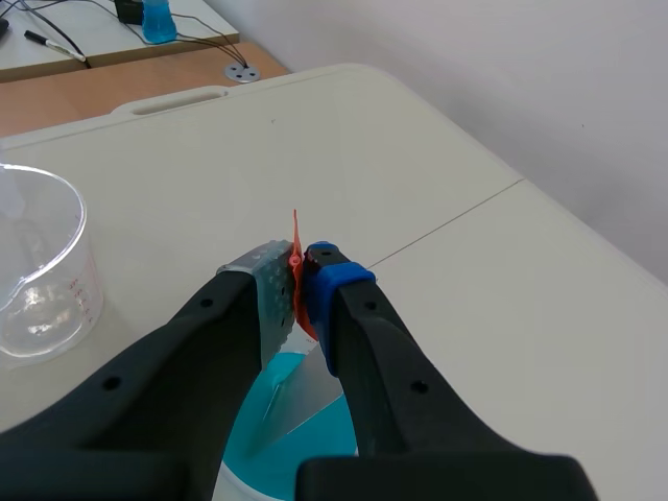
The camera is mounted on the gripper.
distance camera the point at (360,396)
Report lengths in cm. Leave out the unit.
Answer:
8.2
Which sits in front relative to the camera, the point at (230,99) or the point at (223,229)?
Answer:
point at (223,229)
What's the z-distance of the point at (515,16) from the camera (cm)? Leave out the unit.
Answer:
51.6
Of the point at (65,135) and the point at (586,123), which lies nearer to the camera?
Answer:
point at (65,135)
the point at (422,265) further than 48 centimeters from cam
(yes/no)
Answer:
no
